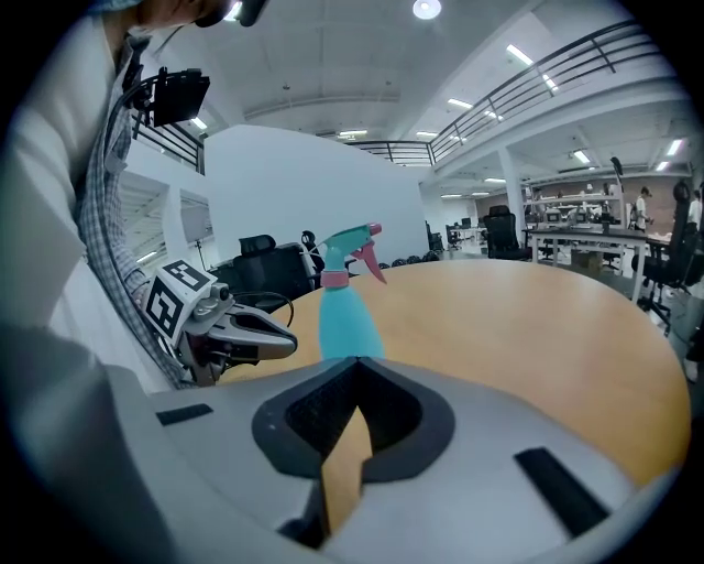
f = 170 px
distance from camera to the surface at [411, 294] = 0.459 metres.
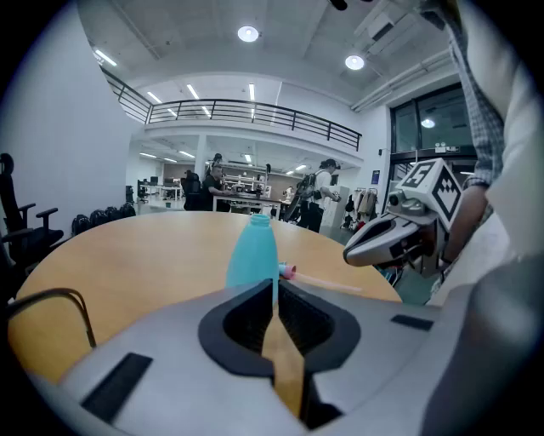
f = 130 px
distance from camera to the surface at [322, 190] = 1.637 metres.
